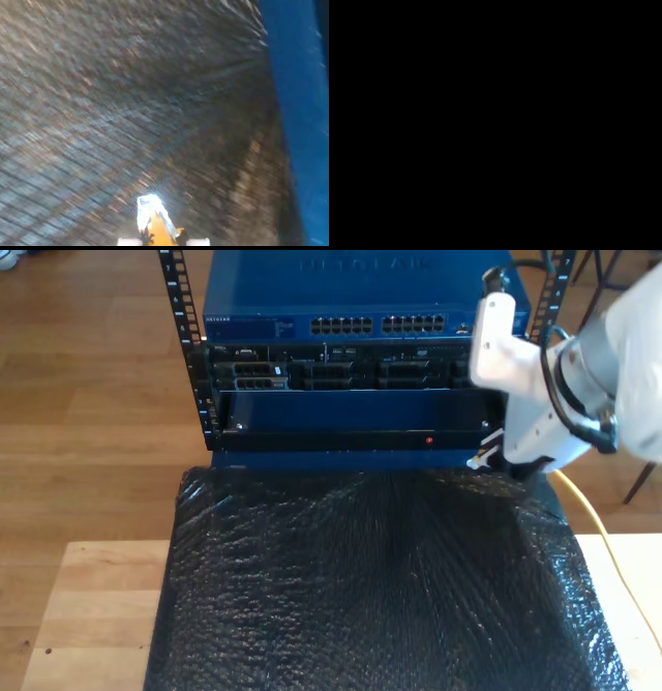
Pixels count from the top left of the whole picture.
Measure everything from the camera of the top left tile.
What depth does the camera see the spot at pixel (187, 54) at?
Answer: 365 mm
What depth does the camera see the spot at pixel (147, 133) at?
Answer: 351 mm
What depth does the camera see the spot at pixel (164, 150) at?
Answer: 354 mm
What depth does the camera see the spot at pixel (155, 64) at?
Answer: 357 mm
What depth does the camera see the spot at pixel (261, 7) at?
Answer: 388 mm
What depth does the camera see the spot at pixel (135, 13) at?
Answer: 355 mm
